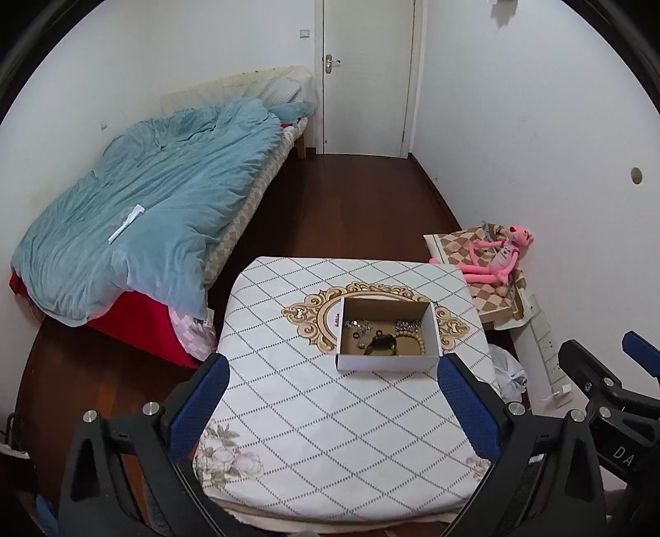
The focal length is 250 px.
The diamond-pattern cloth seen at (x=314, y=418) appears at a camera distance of 38.3 cm.
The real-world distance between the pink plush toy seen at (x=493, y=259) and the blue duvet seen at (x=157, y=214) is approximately 115.3 cm.
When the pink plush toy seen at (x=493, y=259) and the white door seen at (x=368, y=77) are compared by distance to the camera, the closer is the pink plush toy.
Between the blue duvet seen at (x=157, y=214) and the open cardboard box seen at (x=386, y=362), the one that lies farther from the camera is the blue duvet.
